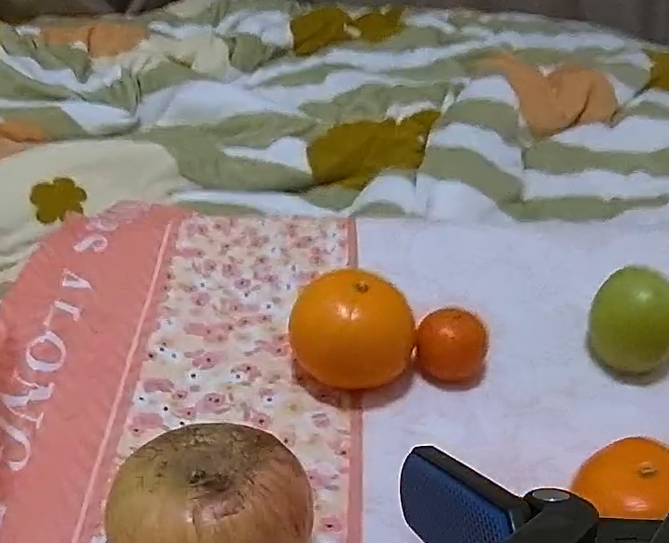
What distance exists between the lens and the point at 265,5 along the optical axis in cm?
125.9

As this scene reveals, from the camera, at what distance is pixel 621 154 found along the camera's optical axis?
91.6cm

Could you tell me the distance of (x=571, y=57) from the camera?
1.16 meters

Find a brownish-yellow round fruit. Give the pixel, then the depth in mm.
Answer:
(210,520), 202 mm

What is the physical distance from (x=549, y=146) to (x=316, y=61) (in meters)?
0.42

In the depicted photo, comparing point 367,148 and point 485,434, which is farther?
point 367,148

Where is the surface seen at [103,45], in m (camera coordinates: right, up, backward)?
(-0.367, 0.378, -1.053)

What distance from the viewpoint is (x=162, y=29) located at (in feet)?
3.83

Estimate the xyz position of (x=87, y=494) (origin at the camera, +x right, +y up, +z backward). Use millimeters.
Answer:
(-104, -97, -273)

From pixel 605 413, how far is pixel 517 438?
0.05 m

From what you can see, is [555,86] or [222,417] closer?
[222,417]

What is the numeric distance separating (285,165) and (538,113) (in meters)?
0.39

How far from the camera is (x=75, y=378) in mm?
323

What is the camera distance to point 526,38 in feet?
4.08

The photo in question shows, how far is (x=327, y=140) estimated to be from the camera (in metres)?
0.87

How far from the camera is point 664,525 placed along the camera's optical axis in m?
0.09

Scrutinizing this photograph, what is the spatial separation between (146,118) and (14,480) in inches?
30.43

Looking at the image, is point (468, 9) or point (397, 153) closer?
point (397, 153)
